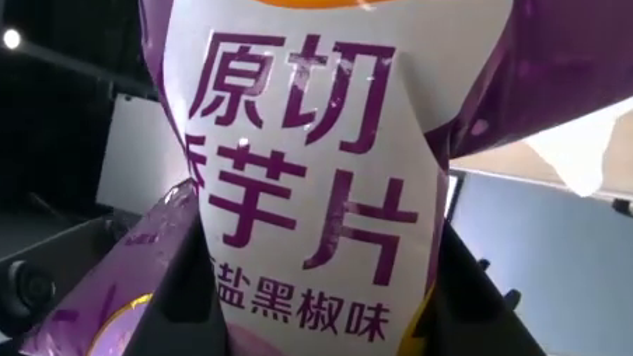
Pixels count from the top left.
camera depth of the surface at <23, 296> - 14.7 centimeters
the surface at <56, 269> distance from viewpoint - 16.8 centimeters
the surface at <45, 285> z distance from camera - 15.9 centimeters
distance from the surface at <80, 265> to the surface at <32, 258> - 2.6 centimeters
the surface at <93, 245> camera distance - 19.5 centimeters
straight-line distance the surface at <93, 245> to the surface at <45, 285> - 3.8 centimeters
